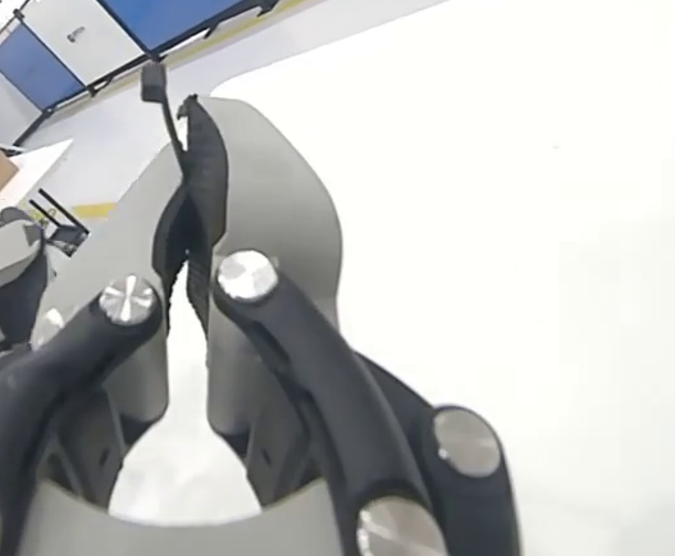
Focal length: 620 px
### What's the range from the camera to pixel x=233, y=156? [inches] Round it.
4

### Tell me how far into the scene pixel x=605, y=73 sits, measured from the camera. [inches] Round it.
15

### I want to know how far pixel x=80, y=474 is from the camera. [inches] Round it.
3

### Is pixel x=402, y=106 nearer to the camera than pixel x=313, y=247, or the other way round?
pixel x=313, y=247

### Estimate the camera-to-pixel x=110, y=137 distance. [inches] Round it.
130

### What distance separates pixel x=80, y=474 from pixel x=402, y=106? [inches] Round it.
18

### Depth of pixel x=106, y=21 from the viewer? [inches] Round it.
143

